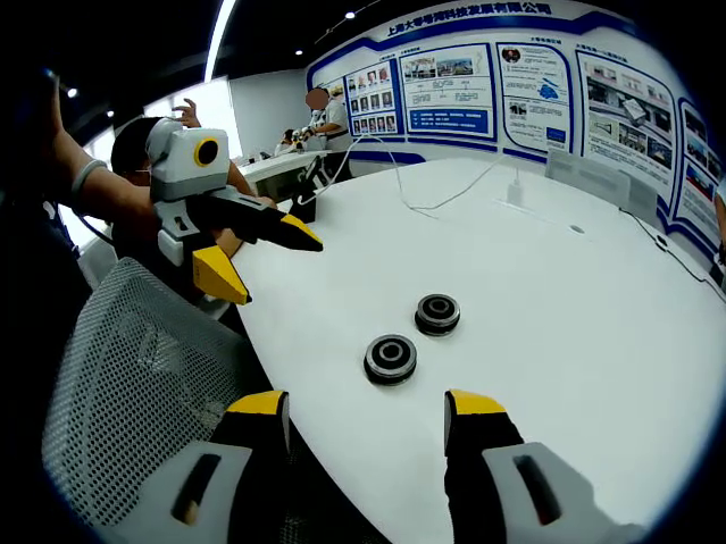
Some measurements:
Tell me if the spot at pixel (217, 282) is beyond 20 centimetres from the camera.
No
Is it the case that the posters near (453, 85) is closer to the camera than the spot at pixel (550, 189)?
No
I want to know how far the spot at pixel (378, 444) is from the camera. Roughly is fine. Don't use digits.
Fourteen centimetres
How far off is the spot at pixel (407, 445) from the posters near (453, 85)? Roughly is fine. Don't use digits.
Two hundred seventy-two centimetres
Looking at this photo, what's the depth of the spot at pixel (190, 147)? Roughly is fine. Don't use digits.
Fourteen centimetres
